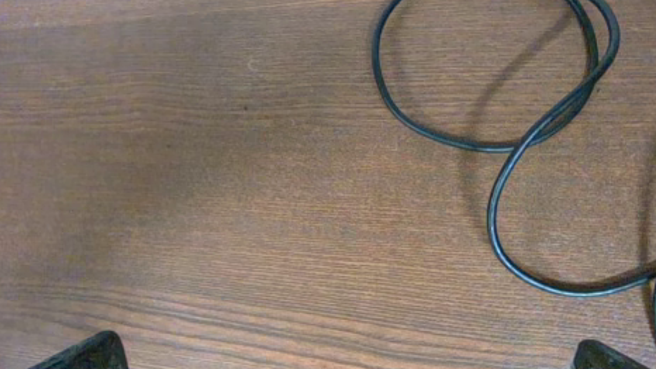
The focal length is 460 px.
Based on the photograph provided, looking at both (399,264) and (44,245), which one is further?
(44,245)

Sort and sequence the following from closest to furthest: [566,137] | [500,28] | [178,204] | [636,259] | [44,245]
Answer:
1. [636,259]
2. [566,137]
3. [500,28]
4. [178,204]
5. [44,245]

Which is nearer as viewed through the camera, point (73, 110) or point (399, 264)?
point (399, 264)

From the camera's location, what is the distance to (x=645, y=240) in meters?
0.266

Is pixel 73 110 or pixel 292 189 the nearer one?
pixel 292 189

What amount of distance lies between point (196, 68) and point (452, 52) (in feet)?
0.688

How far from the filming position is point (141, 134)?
0.389m

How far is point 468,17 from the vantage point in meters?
0.335

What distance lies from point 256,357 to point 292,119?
17.4 cm

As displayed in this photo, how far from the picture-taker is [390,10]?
1.129ft

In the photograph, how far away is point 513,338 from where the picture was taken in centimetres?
27.3

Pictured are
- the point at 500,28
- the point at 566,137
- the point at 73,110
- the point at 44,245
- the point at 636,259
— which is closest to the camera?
the point at 636,259

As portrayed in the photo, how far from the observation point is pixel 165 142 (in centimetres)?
38.0

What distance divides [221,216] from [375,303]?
0.436 ft

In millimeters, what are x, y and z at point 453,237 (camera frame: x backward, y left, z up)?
(-298, -83, -35)

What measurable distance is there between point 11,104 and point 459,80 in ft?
1.325

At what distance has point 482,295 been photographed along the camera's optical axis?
0.284 meters

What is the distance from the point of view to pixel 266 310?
1.052 ft

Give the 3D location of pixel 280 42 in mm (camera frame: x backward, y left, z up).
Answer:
(-374, 38, 114)

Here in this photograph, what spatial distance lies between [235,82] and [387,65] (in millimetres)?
124

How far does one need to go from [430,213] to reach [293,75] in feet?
0.502

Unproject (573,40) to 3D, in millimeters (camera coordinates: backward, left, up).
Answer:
(-309, -171, 100)

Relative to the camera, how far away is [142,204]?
37.1 centimetres
